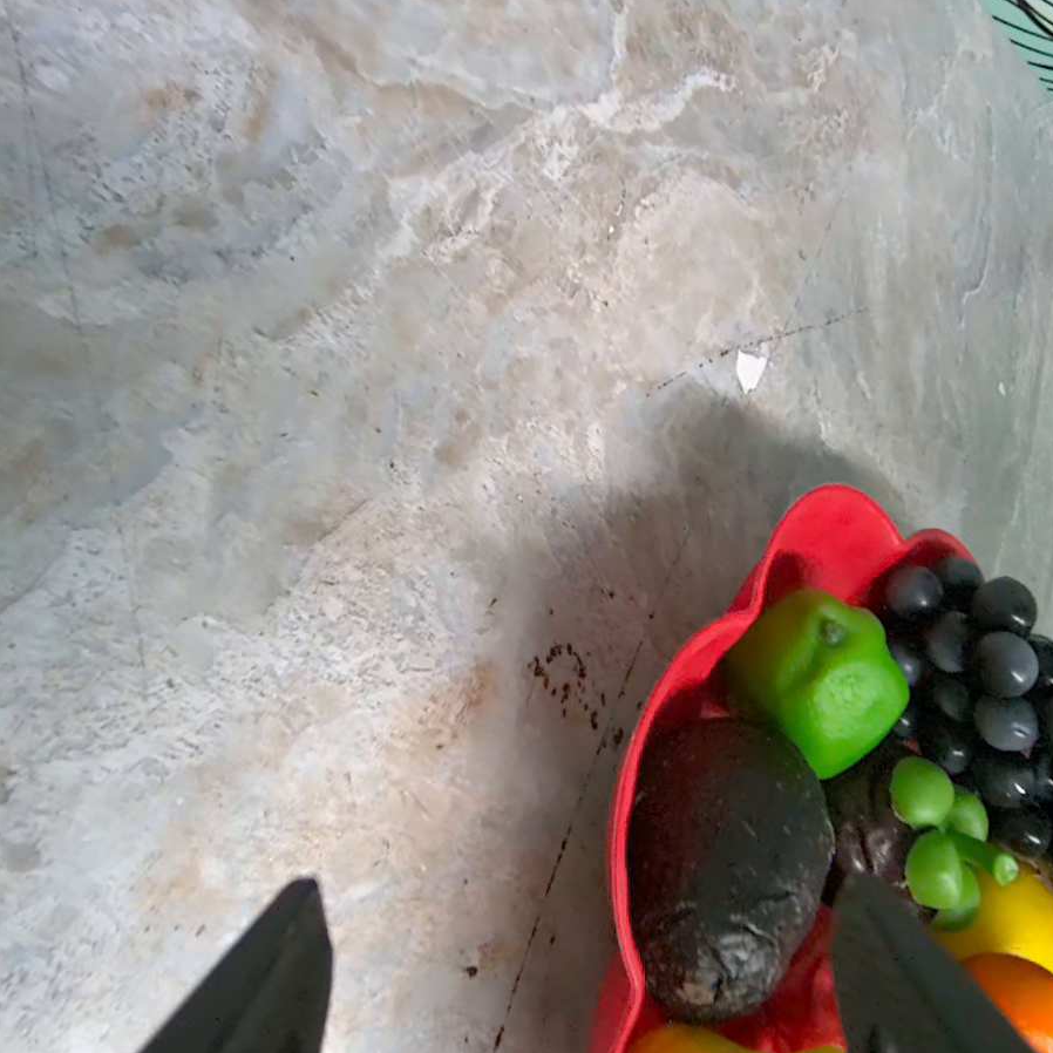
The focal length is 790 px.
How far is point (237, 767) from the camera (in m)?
0.17
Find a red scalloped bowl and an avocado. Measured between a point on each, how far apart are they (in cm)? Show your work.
Red scalloped bowl: pixel (836, 545), depth: about 25.8 cm
Avocado: pixel (727, 814), depth: about 19.1 cm
Difference in the image plane: about 7.2 cm
Depth difference = 25.8 - 19.1 = 6.7 cm
Total distance = sqrt(difference in the image plane^2 + depth difference^2) = sqrt(7.2^2 + 6.7^2) = 9.8 cm
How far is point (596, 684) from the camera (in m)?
0.24
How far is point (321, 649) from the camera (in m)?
0.18
